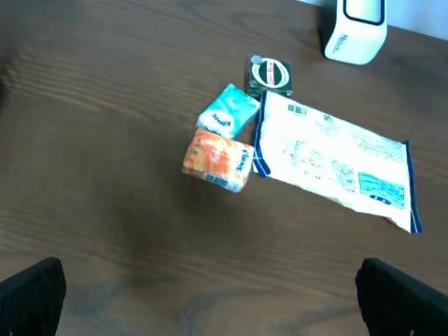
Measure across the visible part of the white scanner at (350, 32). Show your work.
True size ≈ 9.9 cm
Opposite edges: (321, 32), (386, 32)
Apparent size = 386 − 321 = 65 px
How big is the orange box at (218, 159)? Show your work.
True size ≈ 7.3 cm
Opposite edges: (189, 148), (249, 171)
Apparent size = √((249 − 189)² + (171 − 148)²) = 64 px
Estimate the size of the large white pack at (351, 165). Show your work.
True size ≈ 20.7 cm
Opposite edges: (256, 130), (413, 189)
Apparent size = √((413 − 256)² + (189 − 130)²) = 168 px
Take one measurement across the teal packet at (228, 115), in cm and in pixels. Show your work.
True size ≈ 4.9 cm
Opposite edges: (213, 102), (243, 127)
Apparent size = √((243 − 213)² + (127 − 102)²) = 39 px
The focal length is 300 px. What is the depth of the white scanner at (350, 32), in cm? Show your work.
Distance = focal length × true size / apparent size = 300 × 9.9 / 65 = 45.7 cm
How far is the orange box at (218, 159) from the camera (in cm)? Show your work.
Distance = focal length × true size / apparent size = 300 × 7.3 / 64 = 34.2 cm
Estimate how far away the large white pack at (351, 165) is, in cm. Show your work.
Distance = focal length × true size / apparent size = 300 × 20.7 / 168 = 37.0 cm
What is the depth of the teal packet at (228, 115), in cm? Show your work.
Distance = focal length × true size / apparent size = 300 × 4.9 / 39 = 37.7 cm
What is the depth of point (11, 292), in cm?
7.5
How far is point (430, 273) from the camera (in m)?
0.363
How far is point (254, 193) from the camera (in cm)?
36.6
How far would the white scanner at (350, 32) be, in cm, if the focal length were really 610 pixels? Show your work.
Distance = focal length × true size / apparent size = 610 × 9.9 / 65 = 92.9 cm
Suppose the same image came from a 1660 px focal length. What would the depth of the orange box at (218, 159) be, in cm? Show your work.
Distance = focal length × true size / apparent size = 1660 × 7.3 / 64 = 189.3 cm
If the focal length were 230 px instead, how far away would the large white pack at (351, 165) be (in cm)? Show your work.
Distance = focal length × true size / apparent size = 230 × 20.7 / 168 = 28.3 cm
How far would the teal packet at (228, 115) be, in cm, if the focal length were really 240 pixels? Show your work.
Distance = focal length × true size / apparent size = 240 × 4.9 / 39 = 30.2 cm
